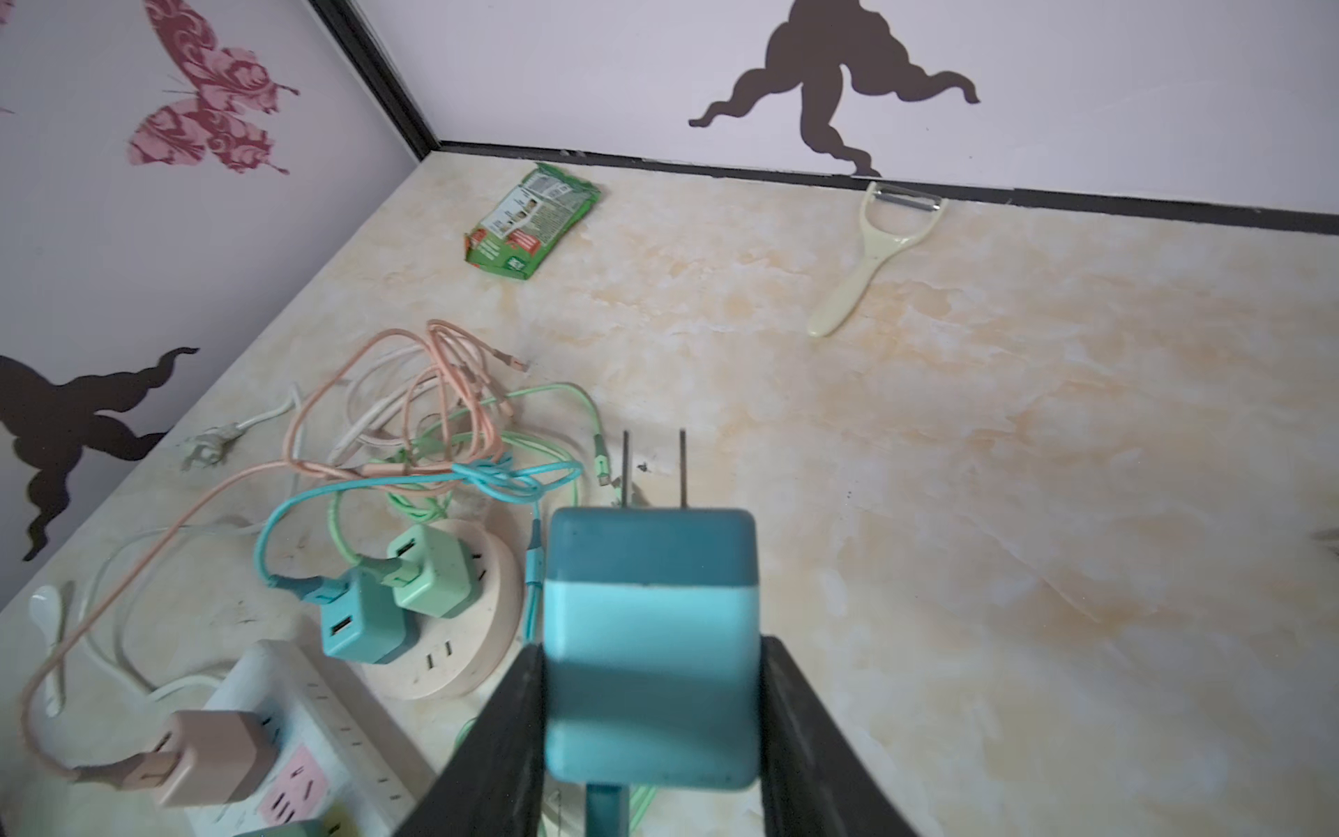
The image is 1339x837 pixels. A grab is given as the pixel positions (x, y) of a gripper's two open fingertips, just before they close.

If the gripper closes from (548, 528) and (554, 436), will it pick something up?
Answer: No

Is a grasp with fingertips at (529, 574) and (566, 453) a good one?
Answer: No

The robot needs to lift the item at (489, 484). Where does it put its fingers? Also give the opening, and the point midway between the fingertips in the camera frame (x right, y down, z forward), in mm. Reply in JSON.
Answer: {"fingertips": [[386, 527], [414, 456]], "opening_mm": 39, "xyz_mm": [-139, 48, 261]}

